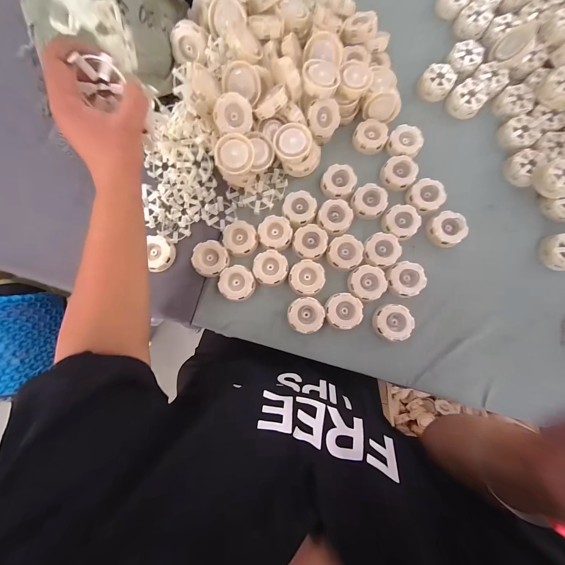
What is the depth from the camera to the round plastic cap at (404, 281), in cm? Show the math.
Edges: (387, 279), (427, 279)
Real span across the view ~ 7.1 cm
Span in the image = 427 - 387 = 40 px
Focal length ~ 240 px
Distance = focal length * real span / span in the image = 240 * 7.1 / 40 = 42.6 cm
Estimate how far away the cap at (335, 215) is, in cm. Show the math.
Edges: (316, 217), (353, 217)
Real span across the view ~ 6.8 cm
Span in the image = 353 - 316 = 37 px
Distance = focal length * real span / span in the image = 240 * 6.8 / 37 = 44.1 cm
